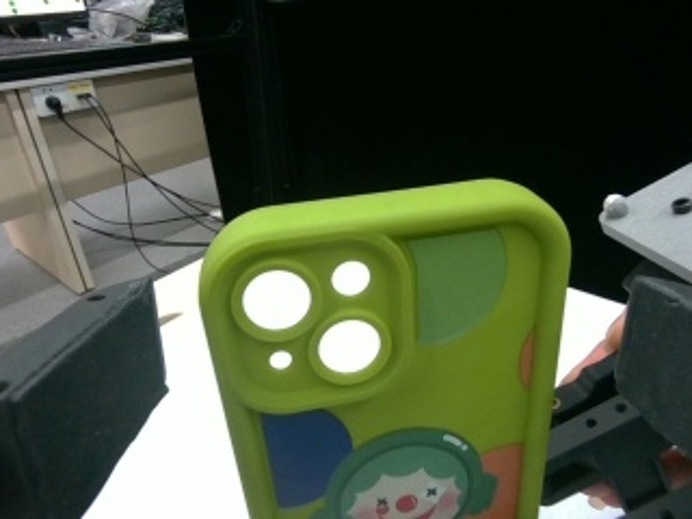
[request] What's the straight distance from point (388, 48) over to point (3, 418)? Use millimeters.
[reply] roughly 1126 mm
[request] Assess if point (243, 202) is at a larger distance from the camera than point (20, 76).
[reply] yes
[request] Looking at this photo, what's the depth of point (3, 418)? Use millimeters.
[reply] roughly 65 mm
